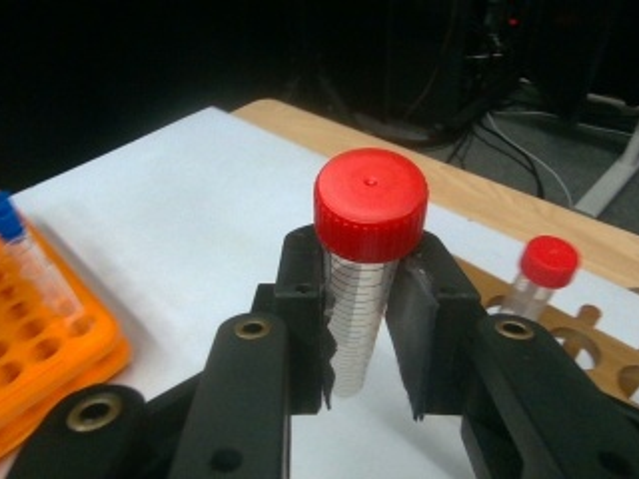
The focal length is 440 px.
Question: A helper must lay a rope straight from the camera to one object. Which requires the shortest rope, the blue cap seen at (x=2, y=216) or the red cap seen at (x=370, y=182)?
Answer: the red cap

Question: If the arm must grab whichever item is horizontally nearer the right edge of the image, which does it take, the red cap seen at (x=370, y=182) or the blue cap seen at (x=2, y=216)?
Answer: the red cap

Question: With the camera turned upside down around its lens axis, which side of the red cap seen at (x=370, y=182) would the blue cap seen at (x=2, y=216) be on, right or left?
Answer: right

Question: Would a student be correct in claiming the camera is closer to the blue cap seen at (x=2, y=216) than to the red cap seen at (x=370, y=182)?
Answer: no

